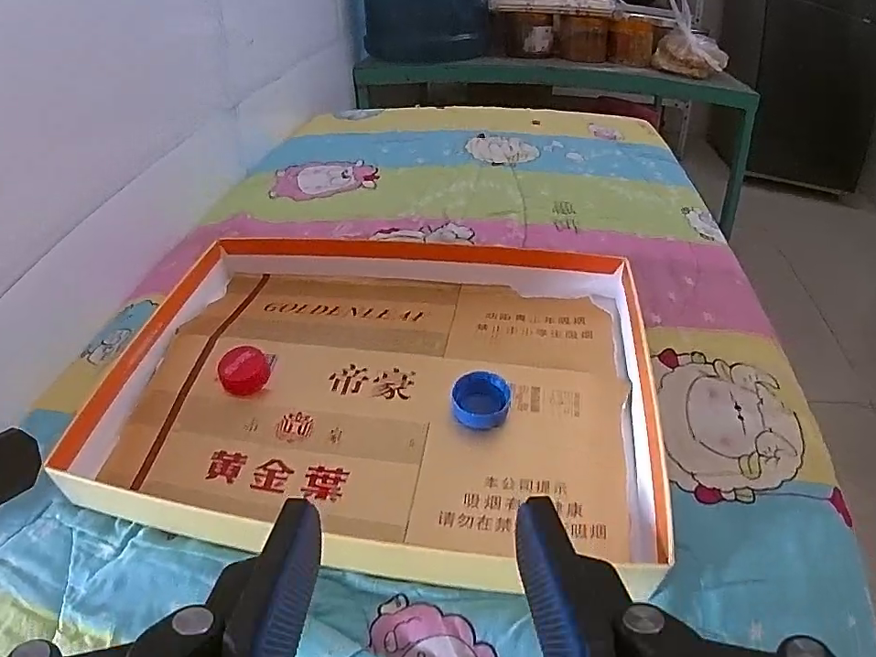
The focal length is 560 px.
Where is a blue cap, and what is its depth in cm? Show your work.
Location: (481, 393)
Endpoints: (451, 400), (511, 400)
Size in the image = 511 - 451 = 60 px
Real size ≈ 3.2 cm
Depth = focal length × real size / size in the image = 560 × 3.2 / 60 = 29.9 cm
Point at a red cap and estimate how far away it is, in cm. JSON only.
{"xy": [243, 369], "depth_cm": 31.1}
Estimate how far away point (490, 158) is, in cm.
58.6
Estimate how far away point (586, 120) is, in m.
0.706
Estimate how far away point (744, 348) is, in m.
0.335
